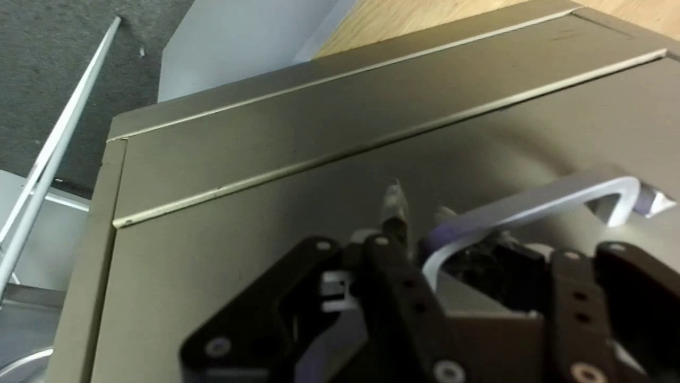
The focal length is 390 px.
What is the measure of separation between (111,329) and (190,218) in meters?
0.061

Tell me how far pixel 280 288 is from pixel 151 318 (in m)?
0.092

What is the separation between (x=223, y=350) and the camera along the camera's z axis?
0.265ft

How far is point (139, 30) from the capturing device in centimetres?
106.6

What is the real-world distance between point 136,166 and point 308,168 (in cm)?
10.8

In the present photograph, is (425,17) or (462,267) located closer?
(462,267)

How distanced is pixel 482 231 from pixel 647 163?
4.40 inches

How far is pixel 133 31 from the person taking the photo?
1064 millimetres

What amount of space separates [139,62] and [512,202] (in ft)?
4.039

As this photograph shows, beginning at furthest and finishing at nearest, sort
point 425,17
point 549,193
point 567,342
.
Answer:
point 425,17, point 549,193, point 567,342

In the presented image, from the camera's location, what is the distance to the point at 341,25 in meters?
0.303

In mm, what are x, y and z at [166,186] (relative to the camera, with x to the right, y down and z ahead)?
(-99, -3, 219)

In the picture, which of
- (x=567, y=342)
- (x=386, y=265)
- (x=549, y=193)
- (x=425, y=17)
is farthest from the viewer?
(x=425, y=17)

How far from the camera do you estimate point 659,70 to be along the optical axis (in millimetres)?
234

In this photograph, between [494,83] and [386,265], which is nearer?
[386,265]

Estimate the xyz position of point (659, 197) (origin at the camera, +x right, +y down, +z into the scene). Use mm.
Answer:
(130, 2, 161)

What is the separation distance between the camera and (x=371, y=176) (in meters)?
0.205

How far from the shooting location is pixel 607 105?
219 millimetres

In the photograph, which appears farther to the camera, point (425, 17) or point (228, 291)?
point (425, 17)

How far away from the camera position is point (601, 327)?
0.268ft

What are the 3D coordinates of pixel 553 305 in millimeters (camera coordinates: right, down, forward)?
(49, 26, 90)

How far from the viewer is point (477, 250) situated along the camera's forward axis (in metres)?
0.138

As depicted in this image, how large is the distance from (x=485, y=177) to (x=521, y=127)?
0.046 m
